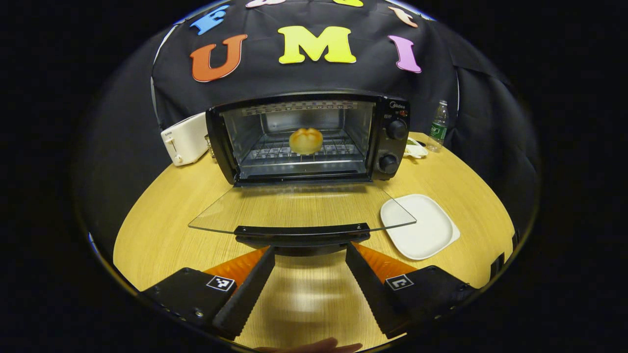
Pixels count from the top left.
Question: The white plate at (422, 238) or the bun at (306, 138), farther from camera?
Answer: The bun

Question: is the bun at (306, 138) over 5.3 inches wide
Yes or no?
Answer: No

